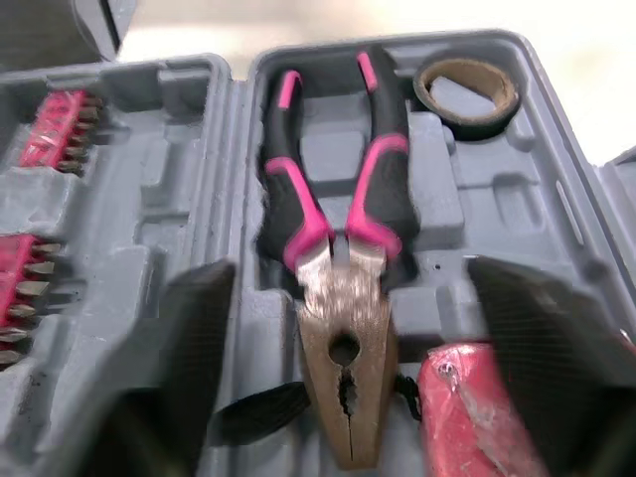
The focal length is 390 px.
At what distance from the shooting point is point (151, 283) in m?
0.131

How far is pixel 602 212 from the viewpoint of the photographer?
121 mm

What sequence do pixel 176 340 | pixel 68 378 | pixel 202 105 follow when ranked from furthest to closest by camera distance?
pixel 202 105
pixel 68 378
pixel 176 340

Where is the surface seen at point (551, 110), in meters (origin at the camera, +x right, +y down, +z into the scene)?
(0.089, -0.049, 0.148)

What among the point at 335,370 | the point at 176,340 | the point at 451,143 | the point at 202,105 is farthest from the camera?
the point at 202,105

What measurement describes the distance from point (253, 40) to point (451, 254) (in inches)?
6.31

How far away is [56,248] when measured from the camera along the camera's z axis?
0.478ft

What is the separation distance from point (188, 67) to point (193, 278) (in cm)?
12.4

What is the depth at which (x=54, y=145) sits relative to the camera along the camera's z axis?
0.164m

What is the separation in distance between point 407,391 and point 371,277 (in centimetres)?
3.3

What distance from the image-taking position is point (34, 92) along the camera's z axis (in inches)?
7.31

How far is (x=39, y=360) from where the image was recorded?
0.126 meters

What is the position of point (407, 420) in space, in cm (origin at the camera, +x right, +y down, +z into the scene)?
(2.6, 5.3, 11.3)

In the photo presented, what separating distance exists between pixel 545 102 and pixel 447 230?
7.0 centimetres

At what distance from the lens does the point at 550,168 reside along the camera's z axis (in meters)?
0.140

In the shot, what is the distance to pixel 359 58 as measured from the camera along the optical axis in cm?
16.8

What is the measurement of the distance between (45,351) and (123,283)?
3.4 centimetres

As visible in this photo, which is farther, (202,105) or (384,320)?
(202,105)

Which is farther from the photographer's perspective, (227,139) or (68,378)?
(227,139)

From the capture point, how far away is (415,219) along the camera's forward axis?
124 mm

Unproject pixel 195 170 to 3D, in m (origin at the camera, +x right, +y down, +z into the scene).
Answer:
(-0.046, -0.025, 0.144)

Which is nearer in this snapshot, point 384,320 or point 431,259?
point 384,320

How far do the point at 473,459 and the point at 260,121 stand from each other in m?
0.139
